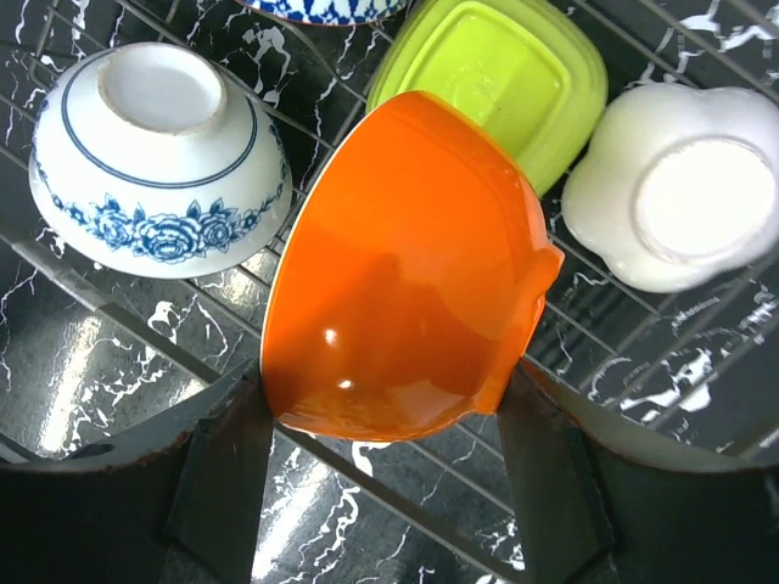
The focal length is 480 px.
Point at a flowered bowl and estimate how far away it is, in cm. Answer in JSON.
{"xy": [160, 159], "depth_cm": 18.6}
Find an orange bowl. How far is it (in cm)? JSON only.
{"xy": [402, 269], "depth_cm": 10.8}
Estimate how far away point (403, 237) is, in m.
0.107
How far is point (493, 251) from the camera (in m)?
0.113
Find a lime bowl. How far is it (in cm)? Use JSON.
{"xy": [499, 73], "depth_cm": 18.6}
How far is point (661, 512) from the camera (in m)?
0.054
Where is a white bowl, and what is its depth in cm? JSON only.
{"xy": [682, 183], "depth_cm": 19.0}
